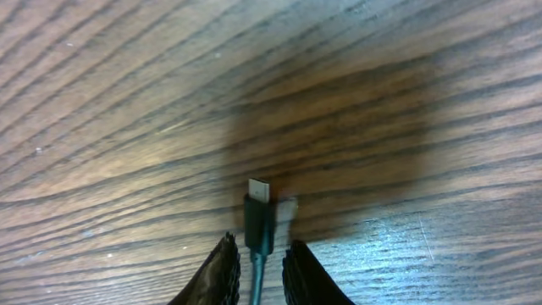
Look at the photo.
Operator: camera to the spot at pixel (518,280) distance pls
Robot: Approximately 0.089 metres
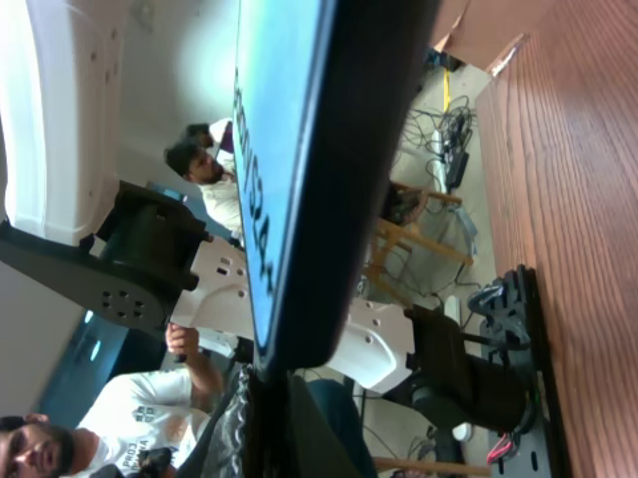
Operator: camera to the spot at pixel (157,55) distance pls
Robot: Approximately 3.541 metres
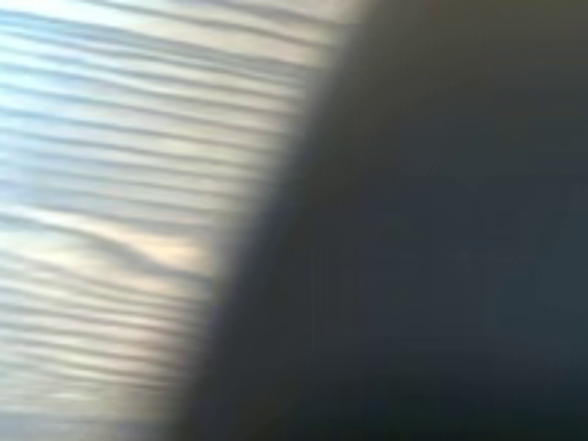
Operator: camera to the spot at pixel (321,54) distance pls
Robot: Approximately 0.413 metres
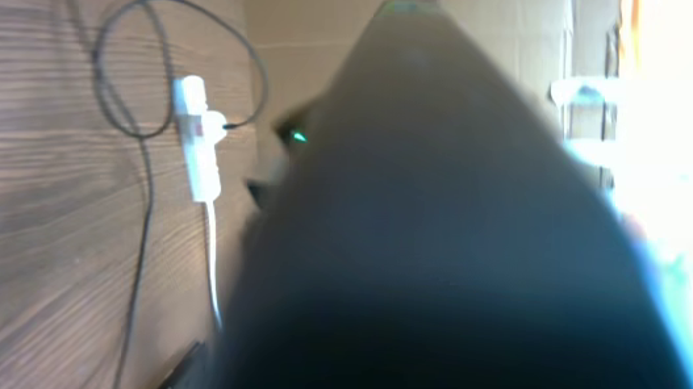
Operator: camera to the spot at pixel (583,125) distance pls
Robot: Approximately 0.968 metres
